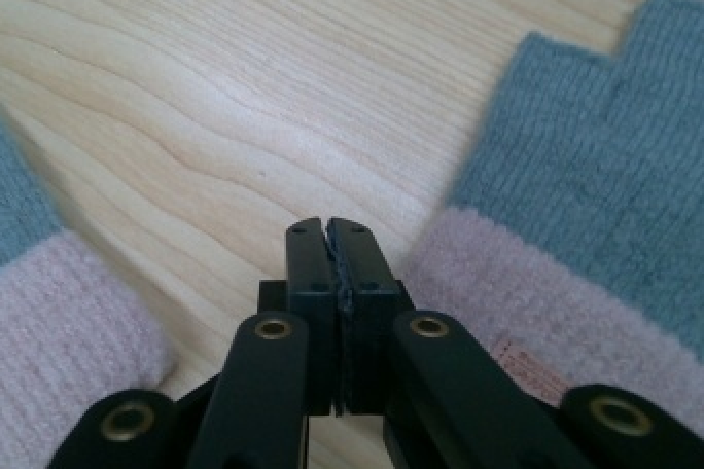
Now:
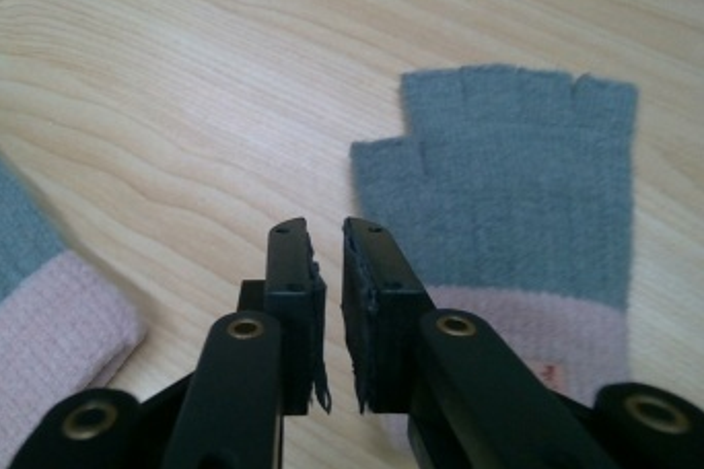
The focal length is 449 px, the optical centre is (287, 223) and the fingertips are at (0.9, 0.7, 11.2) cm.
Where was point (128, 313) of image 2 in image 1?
[150, 334]
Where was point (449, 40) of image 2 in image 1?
out of view
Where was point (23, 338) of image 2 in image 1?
out of view
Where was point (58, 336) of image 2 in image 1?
[42, 362]
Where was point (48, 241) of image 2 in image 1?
[39, 215]
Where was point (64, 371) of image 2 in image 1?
[48, 420]
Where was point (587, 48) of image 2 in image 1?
out of view
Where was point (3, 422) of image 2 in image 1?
out of view
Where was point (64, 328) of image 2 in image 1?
[52, 350]
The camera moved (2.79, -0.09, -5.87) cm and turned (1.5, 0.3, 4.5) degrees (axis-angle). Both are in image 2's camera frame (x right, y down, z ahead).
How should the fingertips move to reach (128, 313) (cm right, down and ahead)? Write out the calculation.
Match in image 1: (150, 334)
Lens distortion: small
With the camera's turn undone = (150, 334) rotated by (-1.5, -0.3, -4.5) degrees = (156, 357)
Disparity in y = 357 - 313 = 44 px
Pixels from centre = 357 - 223 = 134 px
Depth = (focal length * move down - pixels from centre * move ahead) / disparity = (449 * (-0.09) - 134 * (-5.87)) / 44 = (-40.41 - (-786.58)) / 44 = 746.17 / 44 = 17.0 cm
Right of the camera = (x - centre x) * depth / focal length = (128 - 287) * 17.0 / 449 = -6.0 cm
Down from the camera = (y - centre y) * depth / focal length = (313 - 223) * 17.0 / 449 = 3.4 cm
Offset = (right, down, depth) - fingertips = (-6.0, 3.4, 17.0) - (0.9, 0.7, 11.2) = (-6.9, 2.7, 5.8) cm
Between the fingers? no
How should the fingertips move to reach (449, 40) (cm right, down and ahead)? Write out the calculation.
Match in image 1: out of view, so can't triangulate
Depth by eye: about 20.9 cm
Right of the camera = (x - centre x) * depth / focal length = (449 - 287) * 20.9 / 449 = 7.5 cm
Down from the camera = (y - centre y) * depth / focal length = (40 - 223) * 20.9 / 449 = -8.5 cm
Offset = (right, down, depth) - fingertips = (7.5, -8.5, 20.9) - (0.9, 0.7, 11.2) = (6.6, -9.2, 9.7) cm
Between the fingers? no
